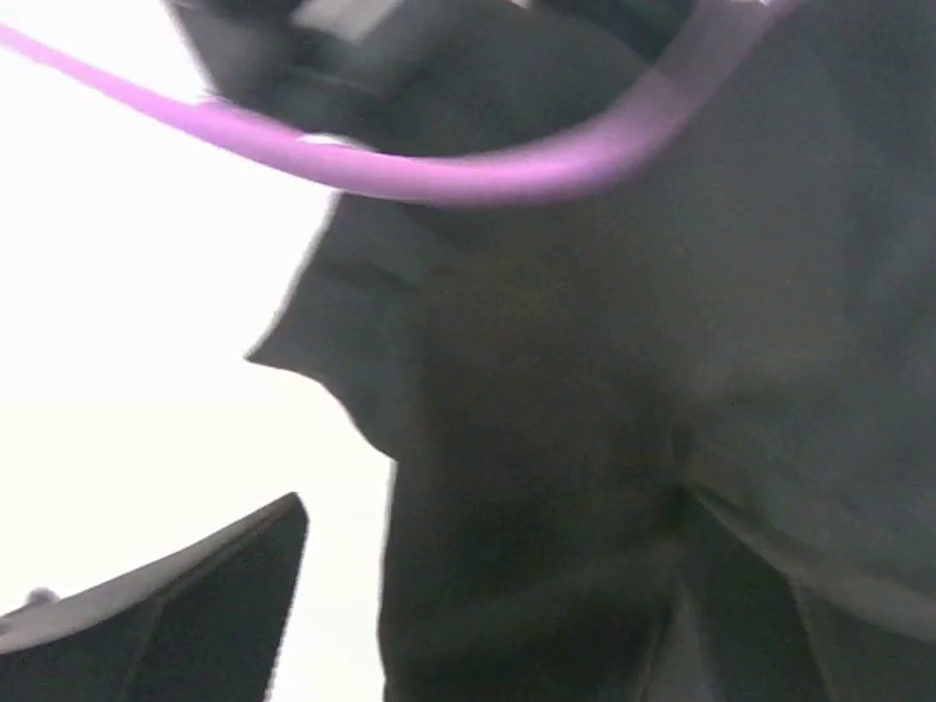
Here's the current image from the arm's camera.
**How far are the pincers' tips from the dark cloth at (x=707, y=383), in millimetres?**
79 mm.

